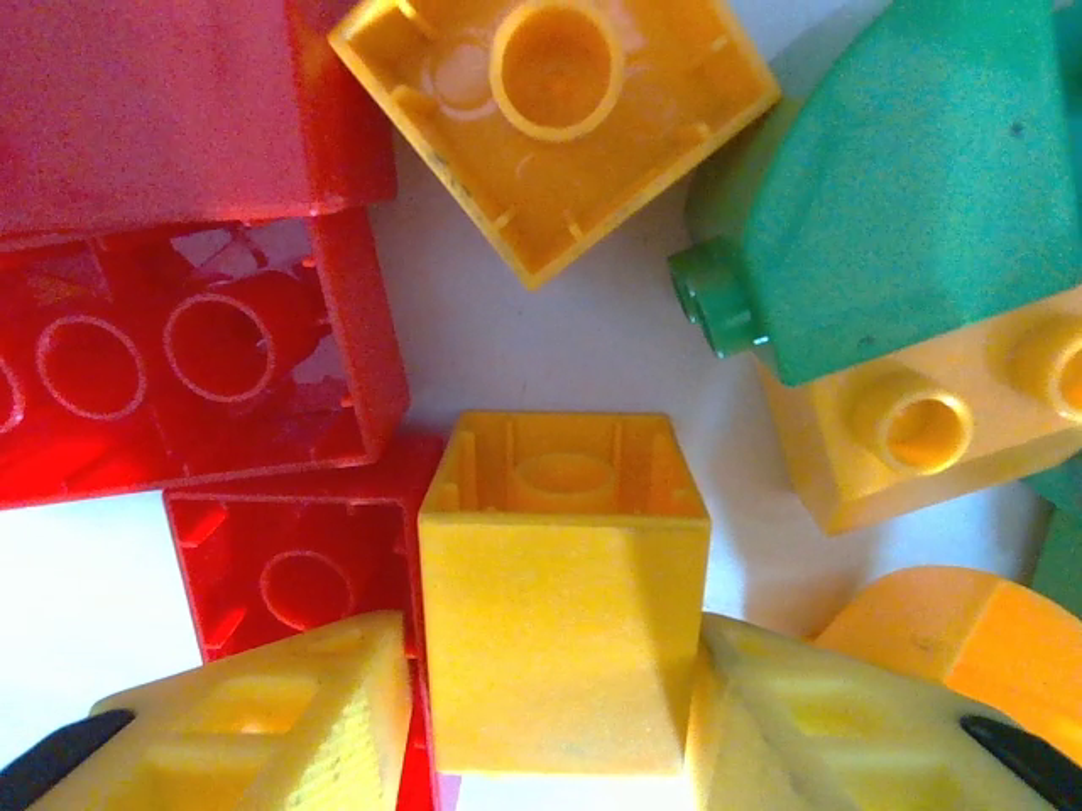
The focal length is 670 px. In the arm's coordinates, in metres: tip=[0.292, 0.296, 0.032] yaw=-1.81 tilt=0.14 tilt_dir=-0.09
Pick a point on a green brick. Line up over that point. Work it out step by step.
Green brick: at (912, 186)
Spot straight below the gripper: (547, 642)
Error right in the picture ≈ 0.032 m
Error up in the picture ≈ 0.061 m
Picture right, in the arm's axes = (cos(yaw), sin(yaw)) = (cos(-1.81), sin(-1.81)) = (-0.237, -0.972)
Picture up, in the arm's axes = (-sin(yaw), cos(yaw)) = (0.972, -0.237)
Move = error right * picture right + error up * picture up = 0.032 * (-0.237, -0.972) + 0.061 * (0.972, -0.237) = (0.052, -0.046) m
New position = tip + move = (0.292, 0.296) + (0.052, -0.046) = (0.344, 0.250) m
Distance to move = sqrt(0.052^2 + (-0.046)^2) = 0.069 m
Lined up already (within 0.02 m)? 0.069 >= 0.02, so no
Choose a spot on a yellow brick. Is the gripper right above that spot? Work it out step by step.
Yellow brick: at (565, 575)
Spot straight below the gripper: (547, 642)
Error right in the picture ≈ 0.002 m
Error up in the picture ≈ 0.021 m
Picture right, in the arm's axes = (cos(yaw), sin(yaw)) = (cos(-1.81), sin(-1.81)) = (-0.237, -0.972)
Picture up, in the arm's axes = (-sin(yaw), cos(yaw)) = (0.972, -0.237)
Move = error right * picture right + error up * picture up = 0.002 * (-0.237, -0.972) + 0.021 * (0.972, -0.237) = (0.020, -0.007) m
New position = tip + move = (0.292, 0.296) + (0.020, -0.007) = (0.312, 0.289) m
Distance to move = sqrt(0.020^2 + (-0.007)^2) = 0.021 m
Lined up (within 0.02 m)? 0.021 >= 0.02, so no
